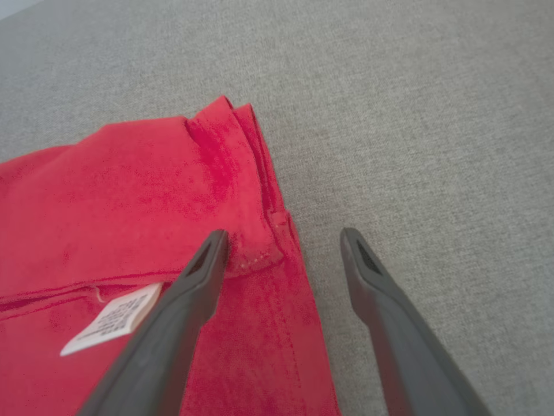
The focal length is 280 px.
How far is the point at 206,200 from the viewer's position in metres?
0.129

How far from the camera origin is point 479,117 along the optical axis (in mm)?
129

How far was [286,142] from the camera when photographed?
0.144 metres

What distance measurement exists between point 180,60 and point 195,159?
0.087m

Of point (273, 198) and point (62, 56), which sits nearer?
point (273, 198)

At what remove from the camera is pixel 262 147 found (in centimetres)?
13.6

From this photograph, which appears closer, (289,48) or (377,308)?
(377,308)

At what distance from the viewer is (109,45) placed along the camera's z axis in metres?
0.211

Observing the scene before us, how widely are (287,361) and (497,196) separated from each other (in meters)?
0.113

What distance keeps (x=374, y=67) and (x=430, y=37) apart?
0.121ft

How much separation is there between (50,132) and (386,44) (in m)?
0.208

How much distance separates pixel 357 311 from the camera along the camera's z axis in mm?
87

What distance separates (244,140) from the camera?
0.432 ft

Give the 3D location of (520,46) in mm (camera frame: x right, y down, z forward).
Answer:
(128, -85, 141)

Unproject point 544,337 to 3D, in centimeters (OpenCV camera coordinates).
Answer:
(10.4, 5.0, 9.6)

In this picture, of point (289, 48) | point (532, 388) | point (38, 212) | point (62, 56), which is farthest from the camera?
point (62, 56)

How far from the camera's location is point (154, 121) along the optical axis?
147 millimetres

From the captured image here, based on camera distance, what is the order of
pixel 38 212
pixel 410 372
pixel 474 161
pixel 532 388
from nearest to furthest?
pixel 410 372 < pixel 532 388 < pixel 474 161 < pixel 38 212

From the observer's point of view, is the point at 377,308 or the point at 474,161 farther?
the point at 474,161

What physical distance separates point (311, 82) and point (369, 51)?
37 mm

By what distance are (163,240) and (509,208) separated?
0.150 meters

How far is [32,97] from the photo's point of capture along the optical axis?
0.204m

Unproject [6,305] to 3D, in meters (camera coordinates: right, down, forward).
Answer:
(-0.131, 0.047, 0.134)
